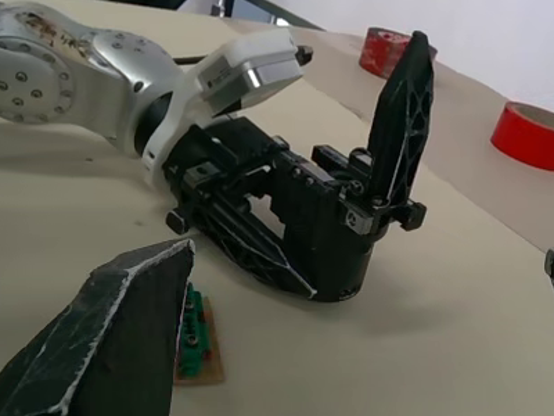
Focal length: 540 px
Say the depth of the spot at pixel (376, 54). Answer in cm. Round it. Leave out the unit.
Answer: 72
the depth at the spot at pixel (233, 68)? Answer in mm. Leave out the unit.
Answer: 261
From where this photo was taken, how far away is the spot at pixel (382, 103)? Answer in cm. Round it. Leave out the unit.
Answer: 23
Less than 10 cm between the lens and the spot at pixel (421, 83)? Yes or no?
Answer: no
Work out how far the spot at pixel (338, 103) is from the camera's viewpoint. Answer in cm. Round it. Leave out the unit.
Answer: 58
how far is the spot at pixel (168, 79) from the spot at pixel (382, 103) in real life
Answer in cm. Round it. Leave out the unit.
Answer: 14
